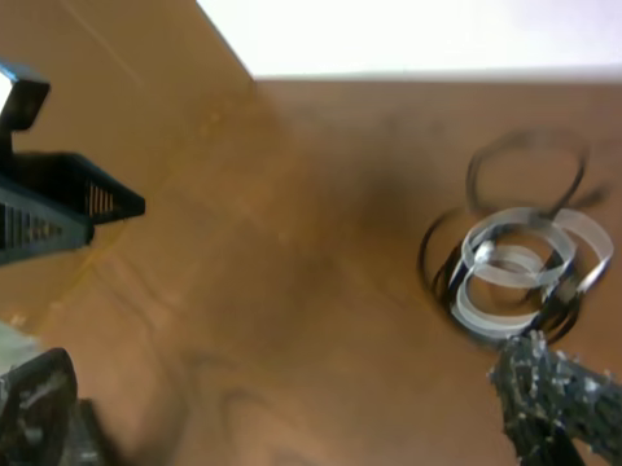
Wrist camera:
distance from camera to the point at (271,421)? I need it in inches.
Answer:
The point at (271,421) sits about 18 inches away.
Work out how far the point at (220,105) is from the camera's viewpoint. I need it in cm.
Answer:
Roughly 103 centimeters from the viewpoint.
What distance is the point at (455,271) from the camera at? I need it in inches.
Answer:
18 inches, roughly.
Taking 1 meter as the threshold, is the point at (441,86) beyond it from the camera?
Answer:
nope
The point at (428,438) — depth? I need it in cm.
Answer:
Somewhere near 38 centimeters.
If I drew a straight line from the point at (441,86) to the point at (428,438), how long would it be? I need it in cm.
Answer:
Just about 50 centimeters.
